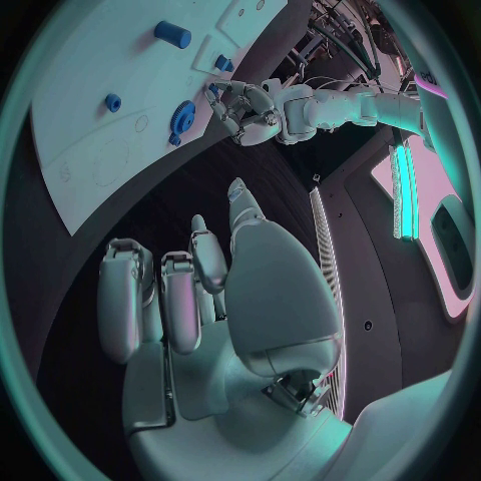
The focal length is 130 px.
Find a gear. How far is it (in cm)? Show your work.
Position in the image: (183, 117)
Edge pixels: (170, 143), (191, 101)
Apparent span = sqrt((191 - 170)^2 + (143 - 101)^2) = 47 px
Real span ≈ 7.9 cm
Distance = focal length * real span / apparent span = 130 * 7.9 / 47 = 21.9 cm
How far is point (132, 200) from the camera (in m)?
0.255
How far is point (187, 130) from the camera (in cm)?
28.0
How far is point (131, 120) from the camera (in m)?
0.120
